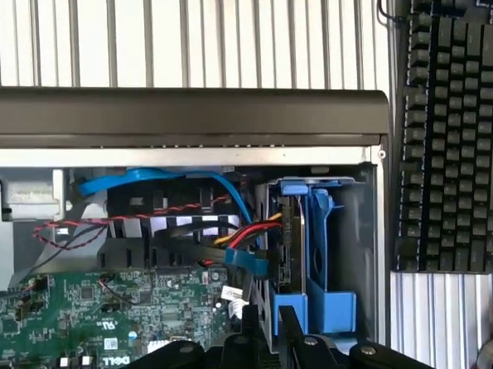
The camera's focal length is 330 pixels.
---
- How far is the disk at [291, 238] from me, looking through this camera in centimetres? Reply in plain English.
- 22 cm.
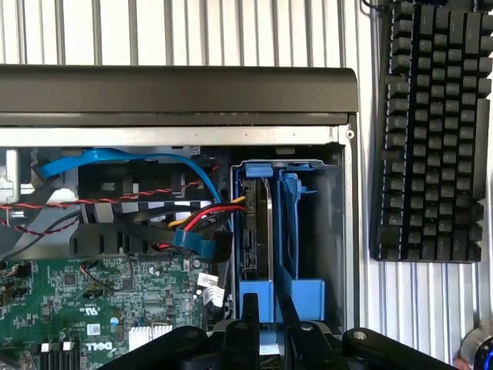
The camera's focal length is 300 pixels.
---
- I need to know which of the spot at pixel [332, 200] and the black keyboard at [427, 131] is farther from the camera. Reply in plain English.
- The black keyboard at [427, 131] lies farther out.
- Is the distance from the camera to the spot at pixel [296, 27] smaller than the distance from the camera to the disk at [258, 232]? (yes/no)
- no
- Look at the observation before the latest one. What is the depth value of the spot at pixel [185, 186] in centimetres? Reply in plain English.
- The spot at pixel [185, 186] sits about 26 cm away.
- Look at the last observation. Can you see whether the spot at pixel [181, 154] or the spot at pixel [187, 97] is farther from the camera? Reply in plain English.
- The spot at pixel [181, 154], by depth.
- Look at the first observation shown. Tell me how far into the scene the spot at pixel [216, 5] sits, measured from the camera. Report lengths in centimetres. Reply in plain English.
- About 38 cm.
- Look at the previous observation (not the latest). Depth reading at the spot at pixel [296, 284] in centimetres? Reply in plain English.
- Close to 22 cm.
